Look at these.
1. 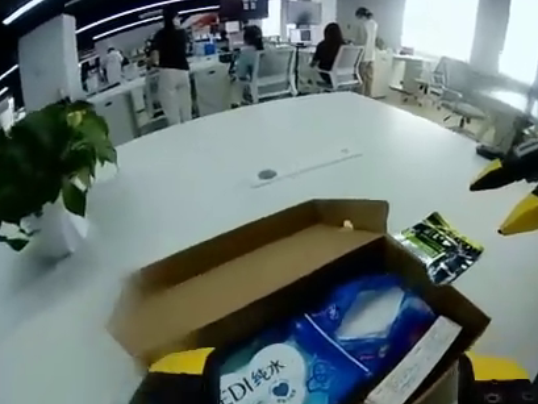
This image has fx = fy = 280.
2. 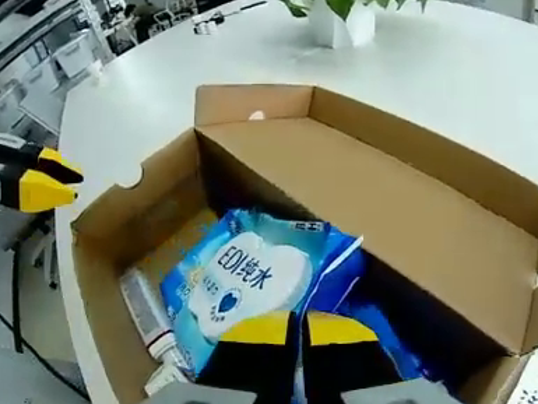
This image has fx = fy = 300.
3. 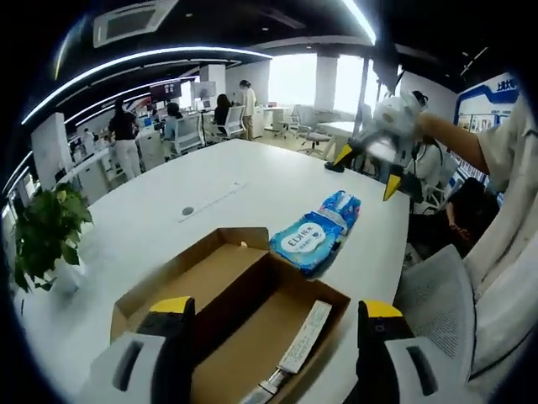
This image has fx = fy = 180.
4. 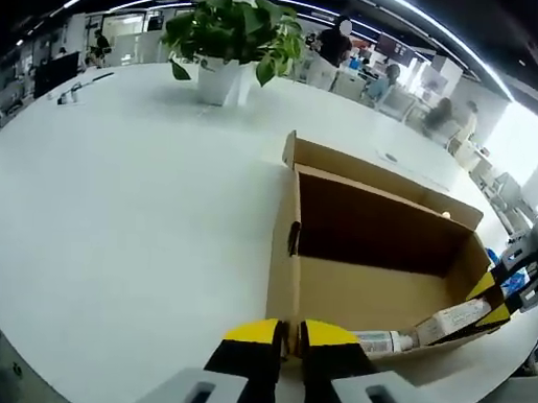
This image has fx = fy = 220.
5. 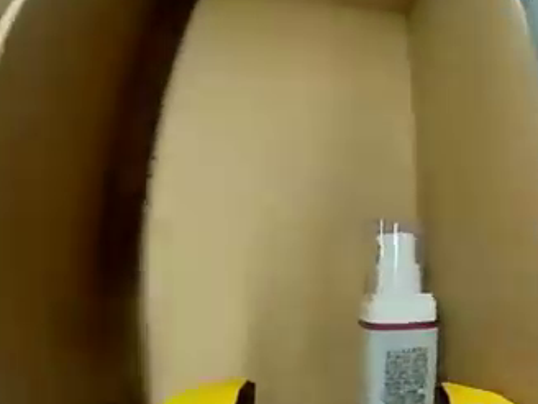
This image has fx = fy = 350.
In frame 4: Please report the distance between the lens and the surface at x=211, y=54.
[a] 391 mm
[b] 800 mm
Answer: a
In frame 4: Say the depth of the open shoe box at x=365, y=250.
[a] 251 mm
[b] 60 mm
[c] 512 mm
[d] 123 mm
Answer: a
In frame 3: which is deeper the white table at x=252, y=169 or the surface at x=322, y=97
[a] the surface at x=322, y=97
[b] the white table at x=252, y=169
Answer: a
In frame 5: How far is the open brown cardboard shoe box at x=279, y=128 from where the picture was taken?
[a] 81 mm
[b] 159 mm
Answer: b
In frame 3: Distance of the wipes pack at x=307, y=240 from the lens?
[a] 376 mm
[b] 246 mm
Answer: a
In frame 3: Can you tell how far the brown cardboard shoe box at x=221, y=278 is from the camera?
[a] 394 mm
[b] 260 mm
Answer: b
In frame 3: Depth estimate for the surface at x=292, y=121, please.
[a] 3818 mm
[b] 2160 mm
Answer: a
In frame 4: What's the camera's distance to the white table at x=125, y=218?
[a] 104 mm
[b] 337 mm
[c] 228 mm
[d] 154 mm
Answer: c
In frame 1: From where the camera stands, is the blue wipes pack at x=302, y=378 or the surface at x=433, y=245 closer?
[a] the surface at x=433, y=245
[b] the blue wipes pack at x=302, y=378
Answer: b
